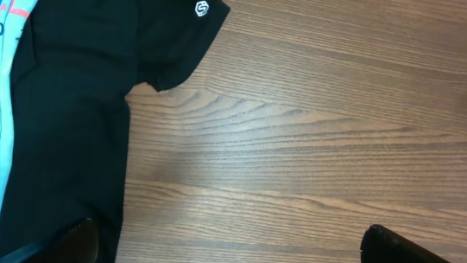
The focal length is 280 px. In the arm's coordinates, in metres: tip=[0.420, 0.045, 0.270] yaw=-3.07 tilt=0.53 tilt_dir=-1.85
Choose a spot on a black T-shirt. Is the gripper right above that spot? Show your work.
Black T-shirt: at (120, 33)
Going straight down, the gripper lands at: (188, 167)
Error right in the picture ≈ -0.084 m
Error up in the picture ≈ 0.161 m
Picture right, in the arm's axes = (cos(yaw), sin(yaw)) = (cos(-3.07), sin(-3.07)) = (-0.997, -0.072)
Picture up, in the arm's axes = (-sin(yaw), cos(yaw)) = (0.072, -0.997)
Move = error right · picture right + error up · picture up = -0.084 · (-0.997, -0.072) + 0.161 · (0.072, -0.997) = (0.095, -0.154) m
New position = tip + move = (0.420, 0.045) + (0.095, -0.154) = (0.515, -0.109) m
Length of the move = √(0.095² + (-0.154)²) = 0.181 m
Lined up (within 0.02 m)? 0.181 ≥ 0.02, so no
